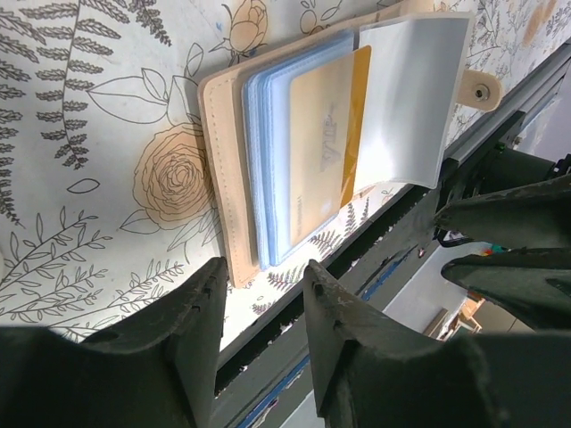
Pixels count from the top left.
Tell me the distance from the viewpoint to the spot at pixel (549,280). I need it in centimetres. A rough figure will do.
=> 14 cm.
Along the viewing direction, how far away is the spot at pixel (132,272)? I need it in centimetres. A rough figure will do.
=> 14 cm.
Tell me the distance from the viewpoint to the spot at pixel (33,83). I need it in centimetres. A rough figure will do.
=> 9 cm.
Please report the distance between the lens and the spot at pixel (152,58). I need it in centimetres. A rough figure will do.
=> 11 cm.
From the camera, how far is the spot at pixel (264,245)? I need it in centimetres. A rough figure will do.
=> 18 cm.
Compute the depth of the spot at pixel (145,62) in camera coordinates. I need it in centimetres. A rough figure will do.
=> 11 cm.
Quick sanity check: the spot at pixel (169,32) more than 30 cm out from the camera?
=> No.
